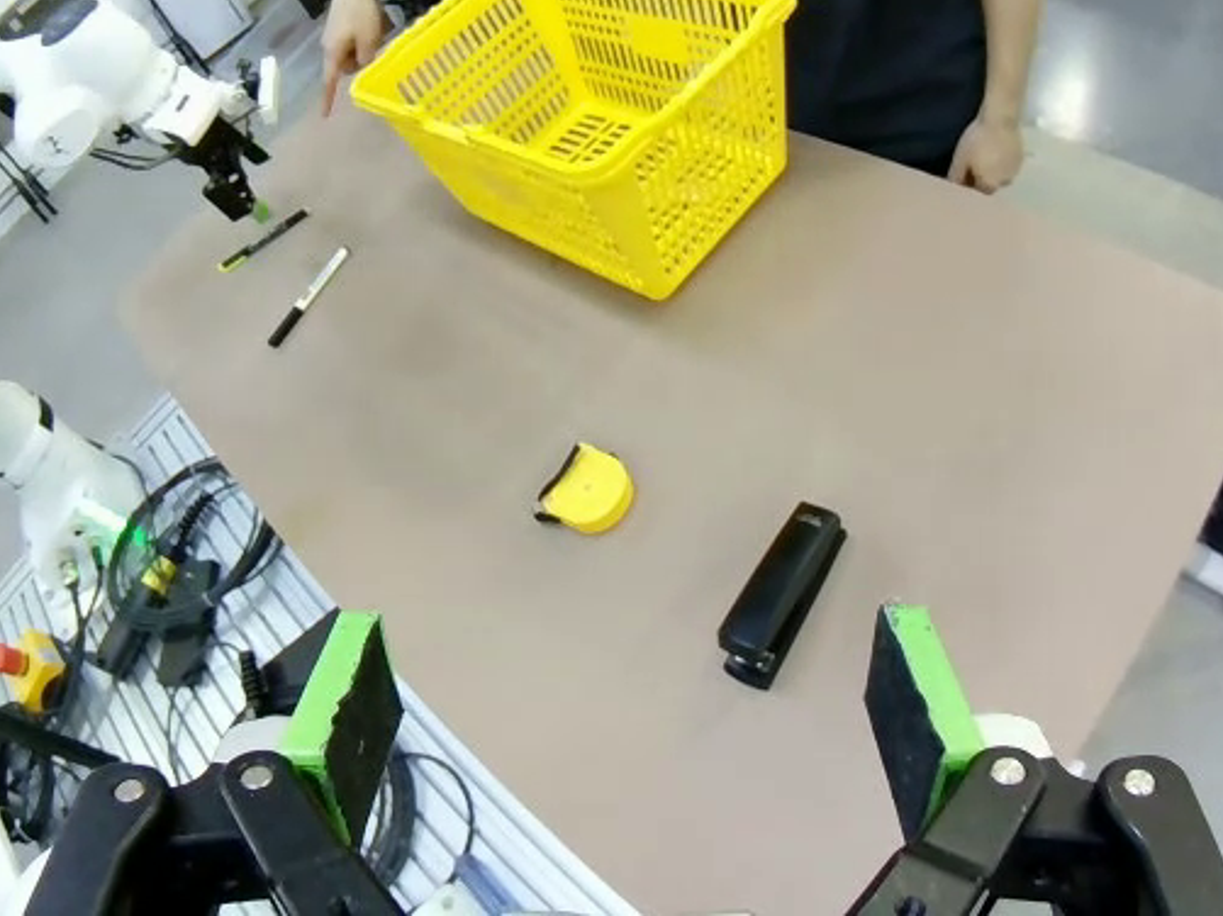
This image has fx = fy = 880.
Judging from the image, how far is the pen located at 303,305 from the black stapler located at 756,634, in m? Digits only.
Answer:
0.617
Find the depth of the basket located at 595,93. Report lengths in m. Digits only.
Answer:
0.924
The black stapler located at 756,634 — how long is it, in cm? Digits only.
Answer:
12.0
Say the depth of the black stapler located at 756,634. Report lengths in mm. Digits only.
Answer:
500
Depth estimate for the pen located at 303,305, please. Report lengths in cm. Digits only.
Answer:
89.9
